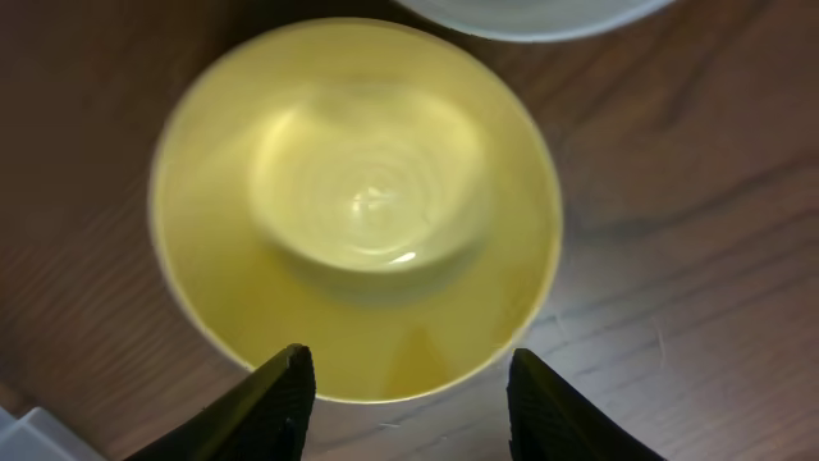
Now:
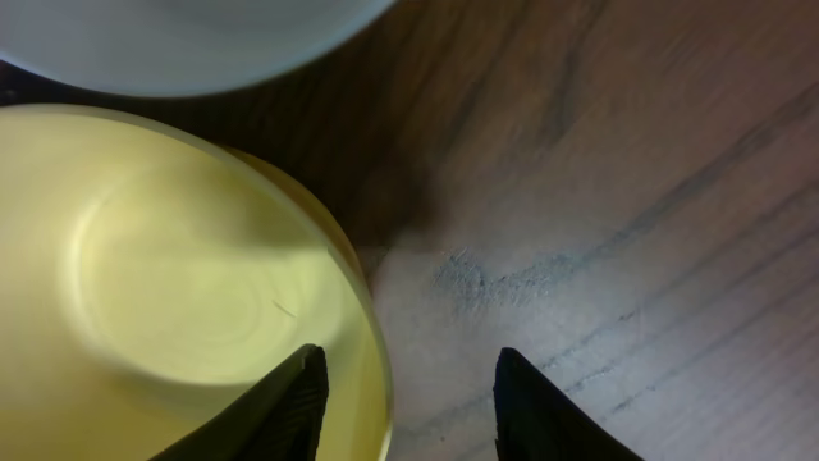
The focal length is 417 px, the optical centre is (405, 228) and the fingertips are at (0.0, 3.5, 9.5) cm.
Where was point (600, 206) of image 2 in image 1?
[680, 185]
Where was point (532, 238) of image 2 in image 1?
[620, 199]
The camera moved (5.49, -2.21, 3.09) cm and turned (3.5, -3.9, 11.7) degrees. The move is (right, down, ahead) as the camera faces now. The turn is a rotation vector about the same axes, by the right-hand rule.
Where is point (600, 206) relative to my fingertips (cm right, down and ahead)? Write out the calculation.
Match in image 1: (680, 185)
Lens distortion: small
Corrected for the turn = (680, 185) rotated by (-3.5, 3.9, -11.7) degrees = (707, 149)
Disparity in x = 707 - 600 = 107 px
Pixels from centre = 707 - 405 = 302 px
Depth = (focal length * move right - pixels from centre * move ahead) / disparity = (417 * 5.49 - 302 * 3.09) / 107 = (2289.33 - 933.18) / 107 = 1356.15 / 107 = 12.7 cm
Right of the camera = (x - centre x) * depth / focal length = (600 - 405) * 12.7 / 417 = 5.9 cm
Down from the camera = (y - centre y) * depth / focal length = (206 - 228) * 12.7 / 417 = -0.7 cm
Offset = (right, down, depth) - fingertips = (5.9, -0.7, 12.7) - (0.0, 3.5, 9.5) = (5.9, -4.2, 3.2) cm
Between the fingers? no
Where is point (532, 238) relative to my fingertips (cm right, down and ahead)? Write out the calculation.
Match in image 1: (620, 199)
Lens distortion: small
Corrected for the turn = (620, 199) rotated by (-3.5, 3.9, -11.7) degrees = (648, 176)
Disparity in x = 648 - 532 = 116 px
Pixels from centre = 648 - 405 = 243 px
Depth = (focal length * move right - pixels from centre * move ahead) / disparity = (417 * 5.49 - 243 * 3.09) / 116 = (2289.33 - 750.87) / 116 = 1538.46 / 116 = 13.3 cm
Right of the camera = (x - centre x) * depth / focal length = (532 - 405) * 13.3 / 417 = 4.1 cm
Down from the camera = (y - centre y) * depth / focal length = (238 - 228) * 13.3 / 417 = 0.3 cm
Offset = (right, down, depth) - fingertips = (4.1, 0.3, 13.3) - (0.0, 3.5, 9.5) = (4.1, -3.2, 3.8) cm
Between the fingers? no
